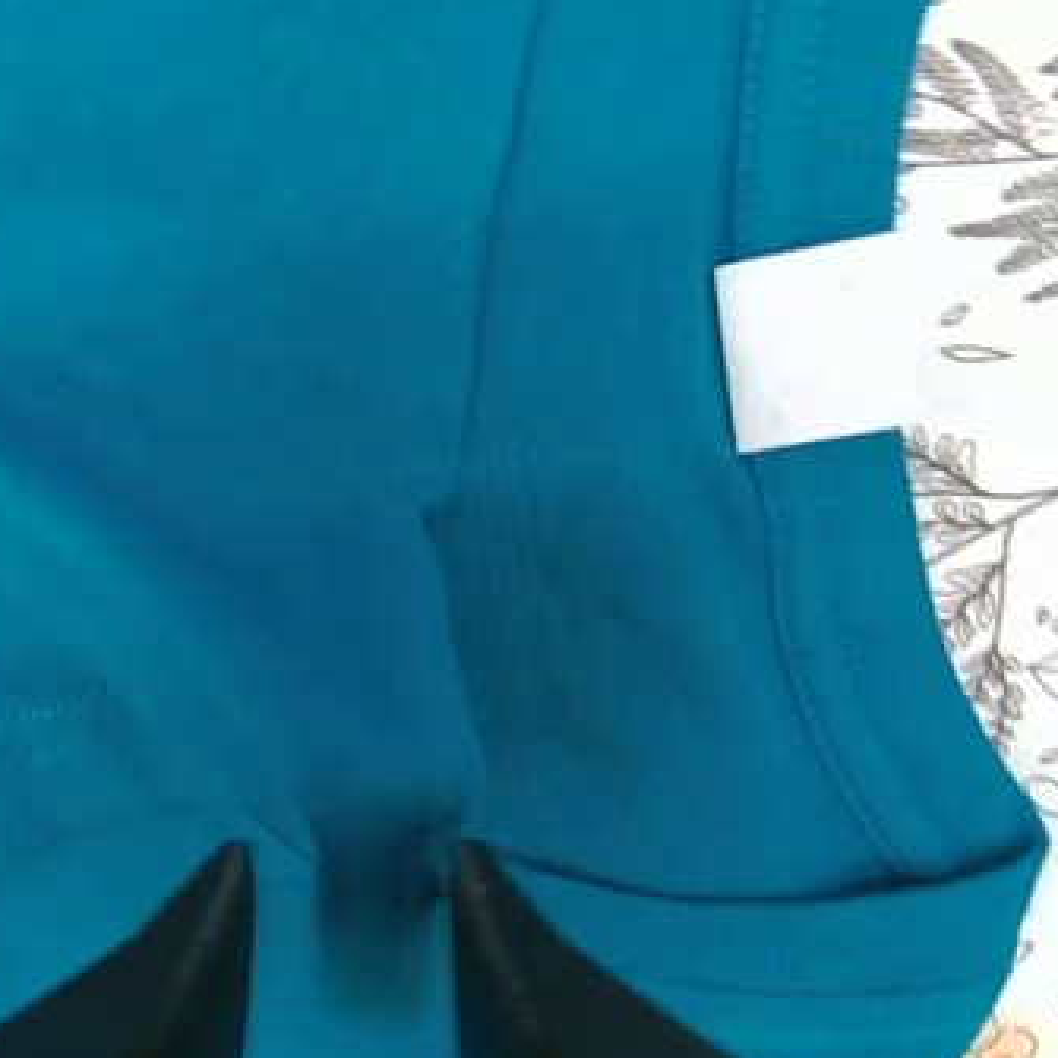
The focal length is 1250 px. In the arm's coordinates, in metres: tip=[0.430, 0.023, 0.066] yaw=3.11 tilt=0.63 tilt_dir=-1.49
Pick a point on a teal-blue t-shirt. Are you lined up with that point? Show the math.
Teal-blue t-shirt: at (4, 424)
Where the gripper would land, going straight down: (376, 767)
Offset right in the picture ≈ -0.054 m
Offset up in the picture ≈ 0.050 m
Picture right, in the arm's axes = (cos(yaw), sin(yaw)) = (cos(3.11), sin(3.11)) = (-1.000, 0.032)
Picture up, in the arm's axes = (-sin(yaw), cos(yaw)) = (-0.032, -1.000)
Move = offset right × picture right + offset up × picture up = -0.054 × (-1.000, 0.032) + 0.050 × (-0.032, -1.000) = (0.052, -0.052) m
Goal = tip + move = (0.430, 0.023) + (0.052, -0.052) = (0.482, -0.029) m
Length of the move = √(0.052² + (-0.052)²) = 0.074 m
Lined up (within 0.02 m)? 0.074 ≥ 0.02, so no
